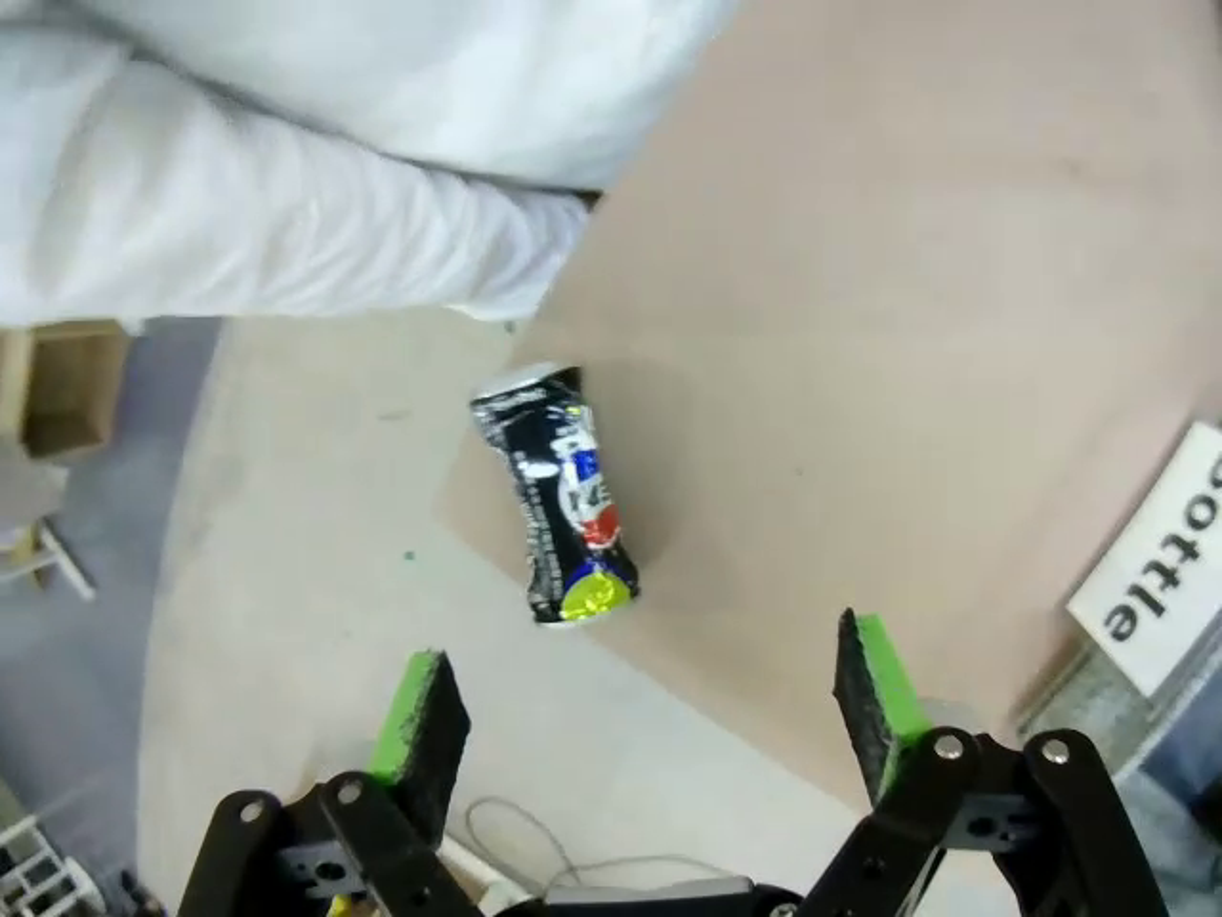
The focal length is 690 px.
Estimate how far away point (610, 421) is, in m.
0.324
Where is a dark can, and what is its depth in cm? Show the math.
Position in the image: (531, 415)
Opposite edges: (520, 371), (593, 618)
Span in pixels = sqrt((593 - 520)^2 + (618 - 371)^2) = 258 px
Actual span: about 10.8 cm
Distance from the camera = focal length * actual span / span in pixels = 690 * 10.8 / 258 = 28.9 cm
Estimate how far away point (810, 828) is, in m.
1.304
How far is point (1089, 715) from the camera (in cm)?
23.8
